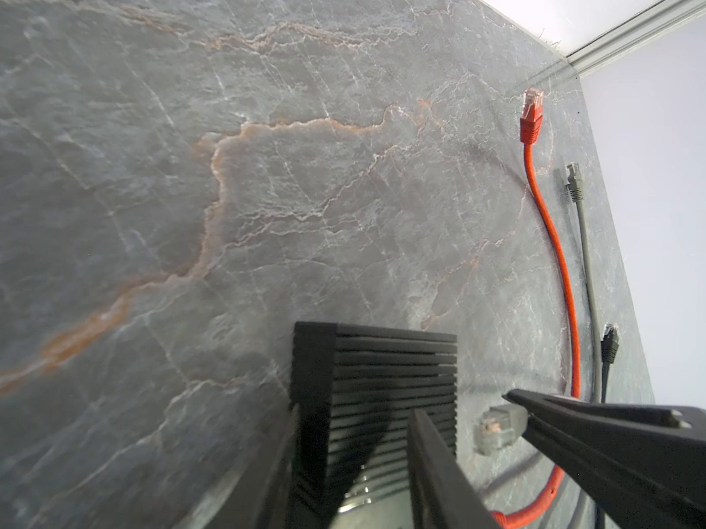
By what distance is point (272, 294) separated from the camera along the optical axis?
0.362ft

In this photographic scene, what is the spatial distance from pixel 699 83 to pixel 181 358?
0.732 m

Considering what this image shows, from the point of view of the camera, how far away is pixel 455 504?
0.212ft

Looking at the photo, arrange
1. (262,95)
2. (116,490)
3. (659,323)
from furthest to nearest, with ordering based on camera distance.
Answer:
(659,323) → (262,95) → (116,490)

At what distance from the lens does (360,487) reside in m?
0.090

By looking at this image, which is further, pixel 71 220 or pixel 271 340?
pixel 271 340

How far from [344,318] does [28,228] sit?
0.330ft

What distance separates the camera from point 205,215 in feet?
0.326

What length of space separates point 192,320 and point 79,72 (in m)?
0.074

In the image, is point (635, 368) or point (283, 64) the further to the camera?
point (635, 368)

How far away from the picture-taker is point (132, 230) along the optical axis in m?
0.086

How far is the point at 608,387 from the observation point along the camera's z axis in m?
0.353

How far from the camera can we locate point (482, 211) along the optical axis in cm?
22.0

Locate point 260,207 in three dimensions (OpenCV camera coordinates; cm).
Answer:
(-3.5, -2.0, 11.2)

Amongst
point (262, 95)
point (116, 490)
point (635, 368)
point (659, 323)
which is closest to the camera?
point (116, 490)

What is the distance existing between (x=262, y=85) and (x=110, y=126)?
57 millimetres

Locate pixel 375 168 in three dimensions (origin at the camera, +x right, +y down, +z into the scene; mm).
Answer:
(12, -47, 155)

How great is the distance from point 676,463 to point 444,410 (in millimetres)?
77

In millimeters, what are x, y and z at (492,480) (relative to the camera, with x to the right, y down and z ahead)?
(83, 121, 182)

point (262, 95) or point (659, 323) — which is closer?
point (262, 95)

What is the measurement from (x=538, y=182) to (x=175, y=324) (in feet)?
1.091

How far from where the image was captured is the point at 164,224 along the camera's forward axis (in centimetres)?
9.2

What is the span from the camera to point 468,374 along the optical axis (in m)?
0.181
